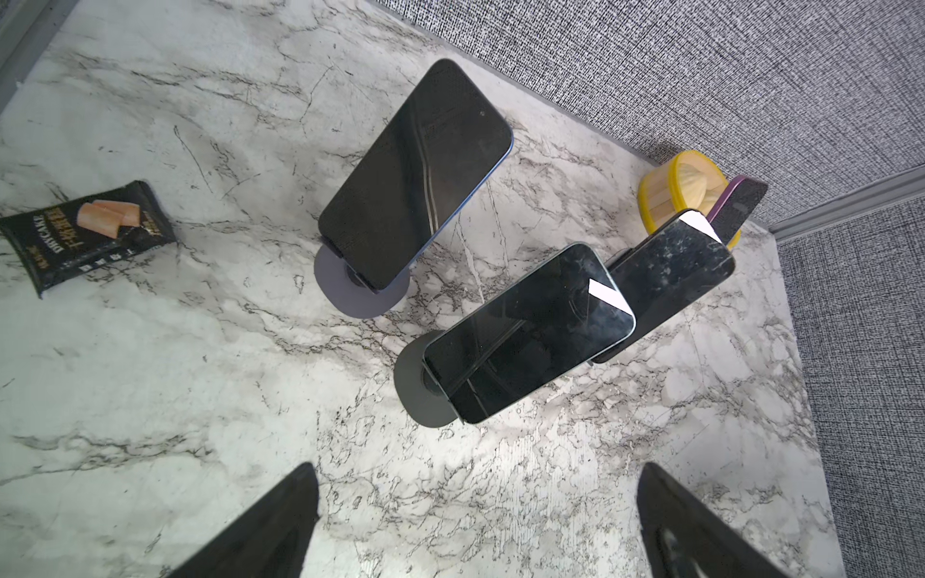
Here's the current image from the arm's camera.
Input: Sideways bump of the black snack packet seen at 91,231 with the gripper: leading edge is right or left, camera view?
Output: Left
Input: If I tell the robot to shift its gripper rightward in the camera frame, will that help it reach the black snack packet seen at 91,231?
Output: No
